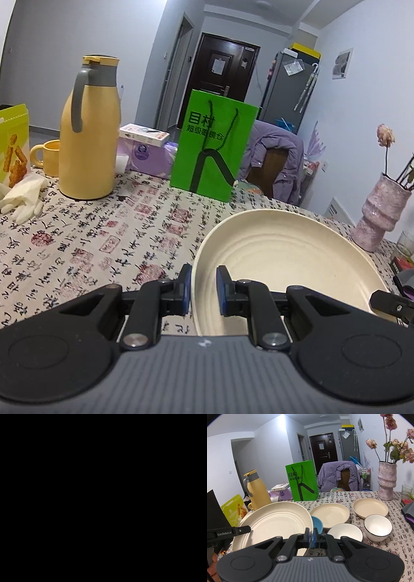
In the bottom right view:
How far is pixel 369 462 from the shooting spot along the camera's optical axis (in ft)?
5.258

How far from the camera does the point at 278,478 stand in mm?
3007

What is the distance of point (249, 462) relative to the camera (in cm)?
293.9

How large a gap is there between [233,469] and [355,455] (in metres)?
3.665

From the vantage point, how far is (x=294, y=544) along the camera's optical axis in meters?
0.077

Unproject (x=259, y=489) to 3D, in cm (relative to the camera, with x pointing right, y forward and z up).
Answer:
(-32.2, 54.1, 11.5)

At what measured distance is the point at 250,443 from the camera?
2493mm

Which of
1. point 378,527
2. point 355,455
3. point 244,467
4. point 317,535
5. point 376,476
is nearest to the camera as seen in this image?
point 317,535

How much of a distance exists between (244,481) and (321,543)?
0.573m

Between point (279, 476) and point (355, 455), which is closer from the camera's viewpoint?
point (355, 455)

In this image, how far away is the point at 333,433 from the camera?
346.9 centimetres

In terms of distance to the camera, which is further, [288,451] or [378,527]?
[288,451]

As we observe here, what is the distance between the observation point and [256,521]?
213 mm

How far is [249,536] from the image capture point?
185 mm

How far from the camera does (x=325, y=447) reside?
4.010 metres

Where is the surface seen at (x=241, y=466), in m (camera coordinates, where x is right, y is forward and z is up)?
(-3.039, 3.142, 1.789)

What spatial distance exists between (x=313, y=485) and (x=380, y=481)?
43.8 cm

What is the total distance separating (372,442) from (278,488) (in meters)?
0.727

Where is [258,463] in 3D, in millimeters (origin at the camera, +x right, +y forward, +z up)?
(-1909, 2885, 1603)

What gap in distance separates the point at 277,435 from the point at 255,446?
1.004 meters

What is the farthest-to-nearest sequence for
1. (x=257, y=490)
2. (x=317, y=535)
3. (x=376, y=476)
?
1. (x=376, y=476)
2. (x=257, y=490)
3. (x=317, y=535)

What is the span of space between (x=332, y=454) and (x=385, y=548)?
4.792 metres
